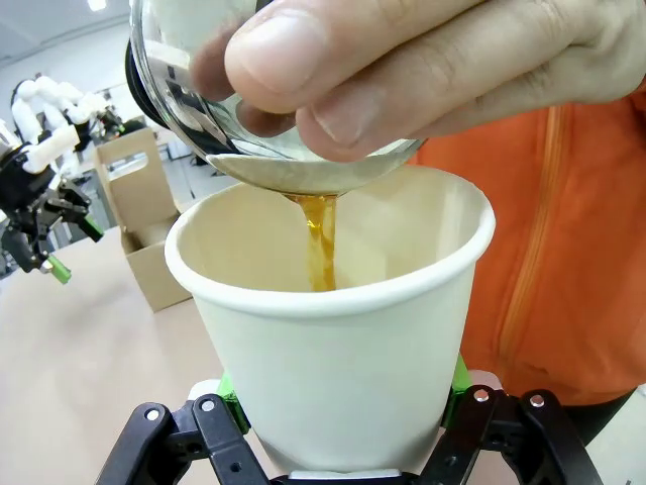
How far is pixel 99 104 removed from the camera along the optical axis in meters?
1.783

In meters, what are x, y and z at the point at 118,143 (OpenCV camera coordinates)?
(-0.271, -0.142, 0.421)

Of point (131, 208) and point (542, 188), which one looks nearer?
point (542, 188)

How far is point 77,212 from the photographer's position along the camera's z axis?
423mm

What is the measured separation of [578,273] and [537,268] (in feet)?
0.105

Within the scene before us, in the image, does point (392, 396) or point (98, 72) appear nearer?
point (392, 396)

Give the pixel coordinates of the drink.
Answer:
[320,239]

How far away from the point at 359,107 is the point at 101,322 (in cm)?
51.4

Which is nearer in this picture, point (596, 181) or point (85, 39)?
point (596, 181)

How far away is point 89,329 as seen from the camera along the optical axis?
1.426 feet

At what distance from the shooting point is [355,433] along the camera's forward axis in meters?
0.080

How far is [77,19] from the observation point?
369.9 cm

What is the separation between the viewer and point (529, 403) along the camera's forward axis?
82 mm

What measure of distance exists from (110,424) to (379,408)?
1.111ft

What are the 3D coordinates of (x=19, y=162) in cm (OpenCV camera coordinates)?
(-34.3, -10.0, 30.4)

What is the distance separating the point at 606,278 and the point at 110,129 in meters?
2.382

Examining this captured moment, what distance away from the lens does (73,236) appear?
1.903 m

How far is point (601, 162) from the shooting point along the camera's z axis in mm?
180
